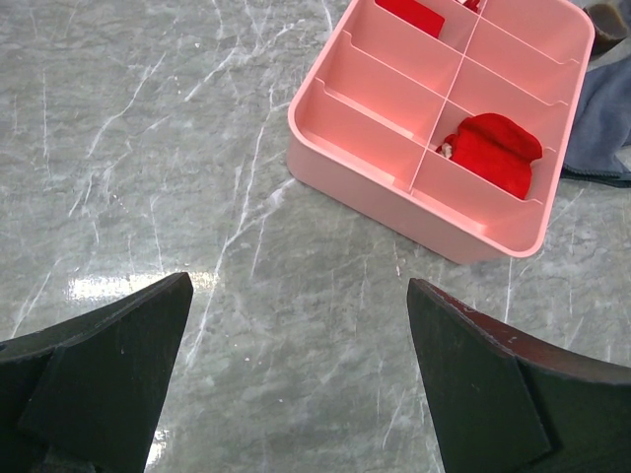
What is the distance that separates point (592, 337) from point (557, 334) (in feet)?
0.14

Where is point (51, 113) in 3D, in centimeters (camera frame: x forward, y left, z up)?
(34.2, 23.5, 11.2)

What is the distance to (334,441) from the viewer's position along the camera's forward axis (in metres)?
0.32

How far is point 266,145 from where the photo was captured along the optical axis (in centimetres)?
37.9

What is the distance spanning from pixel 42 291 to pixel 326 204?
251 mm

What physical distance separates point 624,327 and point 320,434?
35.2 cm

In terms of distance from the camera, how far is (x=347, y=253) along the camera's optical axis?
368 mm

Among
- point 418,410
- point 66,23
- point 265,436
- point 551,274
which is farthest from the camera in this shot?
point 551,274

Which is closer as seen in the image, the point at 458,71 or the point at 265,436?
the point at 265,436

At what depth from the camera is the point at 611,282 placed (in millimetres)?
428

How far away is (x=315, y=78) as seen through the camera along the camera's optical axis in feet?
1.03

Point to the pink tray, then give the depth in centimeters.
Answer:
(376,187), 31.0 centimeters

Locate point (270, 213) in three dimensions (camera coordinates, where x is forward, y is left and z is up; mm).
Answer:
(362, 41, 24)

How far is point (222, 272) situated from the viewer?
0.34m

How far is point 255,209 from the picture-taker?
360mm

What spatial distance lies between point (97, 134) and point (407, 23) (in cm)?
31.0

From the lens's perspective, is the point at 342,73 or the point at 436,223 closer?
the point at 436,223

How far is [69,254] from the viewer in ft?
1.03
